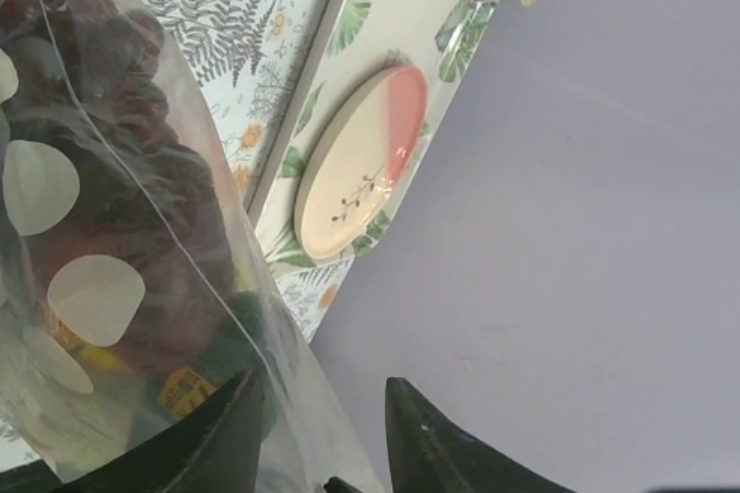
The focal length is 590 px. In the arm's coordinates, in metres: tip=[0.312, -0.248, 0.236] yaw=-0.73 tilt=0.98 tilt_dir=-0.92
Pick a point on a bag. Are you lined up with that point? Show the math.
Bag: pixel (100, 292)
Where the gripper would land if lowered vertically: (147, 273)
Offset right in the image ≈ -0.011 m
Offset up in the image ≈ -0.006 m
Image right, in the arm's axes = (cos(yaw), sin(yaw)) = (cos(-0.73), sin(-0.73)) = (0.745, -0.667)
Image up, in the arm's axes = (-sin(yaw), cos(yaw)) = (0.667, 0.745)
Move = offset right × image right + offset up × image up = -0.011 × (0.745, -0.667) + (-0.006) × (0.667, 0.745) = (-0.012, 0.003) m
New position = tip + move = (0.312, -0.248) + (-0.012, 0.003) = (0.300, -0.245) m
Distance to move = √((-0.012)² + 0.003²) = 0.012 m
Lined up (within 0.02 m)? 0.012 < 0.02, so yes
